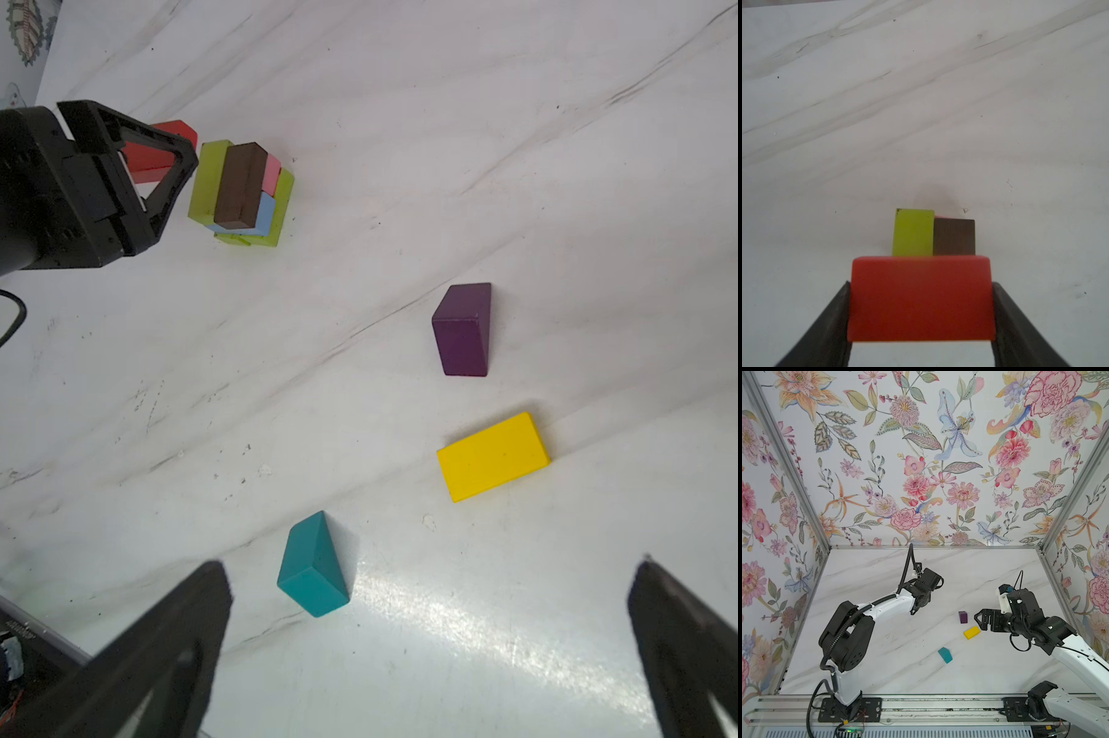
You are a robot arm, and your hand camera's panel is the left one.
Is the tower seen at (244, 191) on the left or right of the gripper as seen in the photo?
From the hand's current position, the tower seen at (244, 191) is to the left.
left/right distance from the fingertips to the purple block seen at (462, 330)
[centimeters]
The lateral move that lines the hand up with the purple block seen at (462, 330) is 2.4 centimeters right.
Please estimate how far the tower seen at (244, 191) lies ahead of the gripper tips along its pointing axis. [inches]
Only counting the approach direction, the tower seen at (244, 191) is forward of the fingertip plane by 10.6 inches.
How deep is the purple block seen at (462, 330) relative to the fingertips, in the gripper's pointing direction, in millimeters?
Only counting the approach direction, the purple block seen at (462, 330) is forward of the fingertip plane by 163 millimeters.
